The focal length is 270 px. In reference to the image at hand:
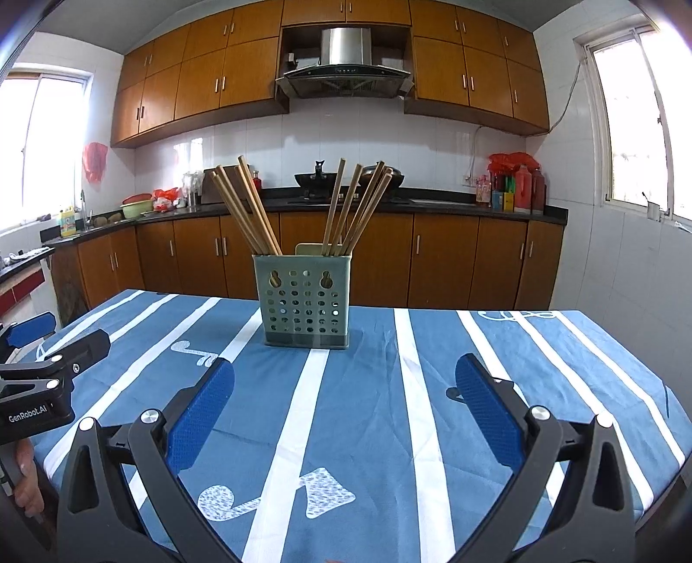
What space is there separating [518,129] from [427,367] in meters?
2.230

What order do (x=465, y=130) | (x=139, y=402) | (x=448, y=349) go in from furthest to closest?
(x=465, y=130), (x=448, y=349), (x=139, y=402)

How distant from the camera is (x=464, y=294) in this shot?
63.00 inches

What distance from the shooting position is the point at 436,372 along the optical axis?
0.337 m

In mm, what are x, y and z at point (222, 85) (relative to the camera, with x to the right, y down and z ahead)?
(-862, -1364, 1342)

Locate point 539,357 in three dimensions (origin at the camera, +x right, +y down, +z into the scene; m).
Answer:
(0.320, 0.126, 0.344)

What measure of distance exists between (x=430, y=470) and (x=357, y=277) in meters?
1.398

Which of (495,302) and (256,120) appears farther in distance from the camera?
(256,120)

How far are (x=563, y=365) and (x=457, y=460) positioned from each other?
10.82 inches

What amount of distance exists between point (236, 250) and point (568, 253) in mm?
2239

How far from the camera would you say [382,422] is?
0.845 feet

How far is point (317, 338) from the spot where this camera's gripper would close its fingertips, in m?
0.269

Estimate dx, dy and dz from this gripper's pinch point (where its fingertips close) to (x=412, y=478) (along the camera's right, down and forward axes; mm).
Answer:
(59, 141, 58)

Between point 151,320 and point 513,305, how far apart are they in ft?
6.479

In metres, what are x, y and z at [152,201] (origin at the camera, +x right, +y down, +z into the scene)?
(-1.681, -0.696, 1.797)

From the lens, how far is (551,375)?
29.6 centimetres

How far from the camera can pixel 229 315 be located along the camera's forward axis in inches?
18.92

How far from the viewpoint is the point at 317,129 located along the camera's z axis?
180.1cm

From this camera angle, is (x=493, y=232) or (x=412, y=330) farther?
(x=493, y=232)

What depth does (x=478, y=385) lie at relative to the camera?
0.291 ft

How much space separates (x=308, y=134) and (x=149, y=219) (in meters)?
1.333

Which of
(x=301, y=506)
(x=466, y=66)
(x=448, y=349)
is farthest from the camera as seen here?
(x=466, y=66)

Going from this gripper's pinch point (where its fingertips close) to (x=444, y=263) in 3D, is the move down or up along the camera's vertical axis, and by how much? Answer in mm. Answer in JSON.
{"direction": "up", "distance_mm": 147}

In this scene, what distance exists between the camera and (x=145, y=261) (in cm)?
156.9

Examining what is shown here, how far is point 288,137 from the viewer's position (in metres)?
1.823

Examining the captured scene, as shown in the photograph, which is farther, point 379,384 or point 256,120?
point 256,120

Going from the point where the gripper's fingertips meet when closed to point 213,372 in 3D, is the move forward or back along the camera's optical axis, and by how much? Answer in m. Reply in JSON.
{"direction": "back", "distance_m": 0.033}
